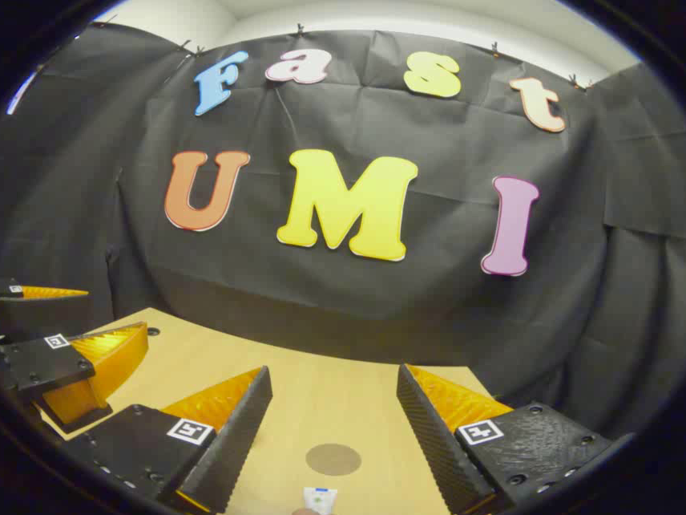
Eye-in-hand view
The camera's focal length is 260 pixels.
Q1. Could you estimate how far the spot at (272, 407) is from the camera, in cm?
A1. Approximately 43.2 centimetres.

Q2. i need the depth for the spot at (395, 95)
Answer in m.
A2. Looks like 0.653 metres.

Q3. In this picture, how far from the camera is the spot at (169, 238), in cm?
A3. The camera is 75.6 centimetres from the spot at (169, 238).

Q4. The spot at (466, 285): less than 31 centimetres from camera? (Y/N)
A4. N

